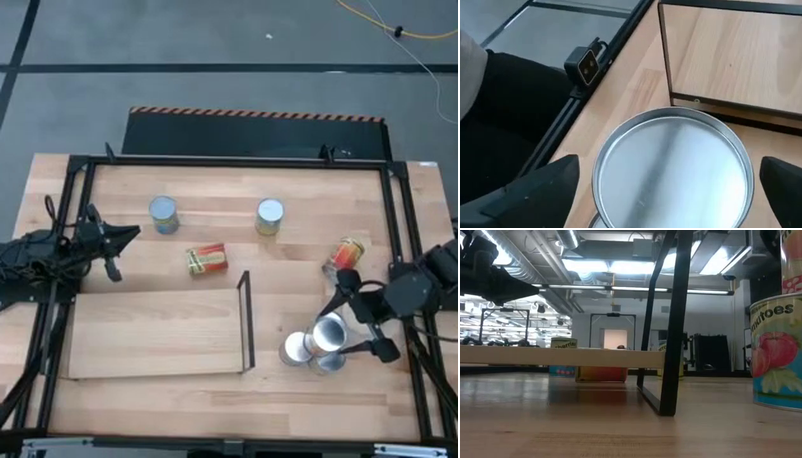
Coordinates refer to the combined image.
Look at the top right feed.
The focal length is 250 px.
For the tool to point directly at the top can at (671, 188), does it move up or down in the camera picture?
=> down
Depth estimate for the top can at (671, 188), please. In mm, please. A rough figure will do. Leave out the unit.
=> 110
